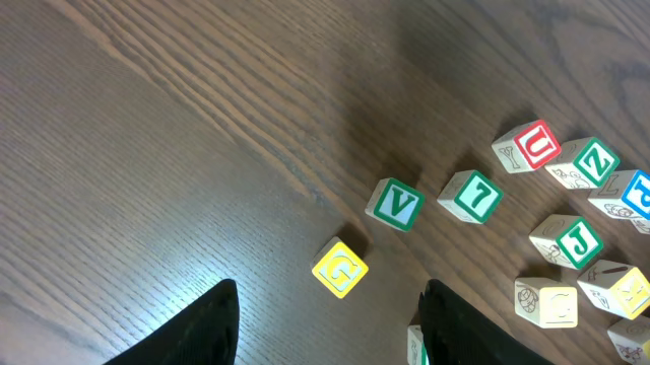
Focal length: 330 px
The TCP must translate sideways to align with the yellow cube at (x=339, y=269), by 1 centimetre right.
Centering the tool tip on the green-edged cube at (x=393, y=207) calls for a sideways translation of 5 centimetres right.
In camera coordinates, the yellow cube at (x=339, y=269) has a depth of 23 centimetres.
Along the tool axis, the green-edged cube at (x=393, y=207) sits beyond the tool tip by 13 centimetres.
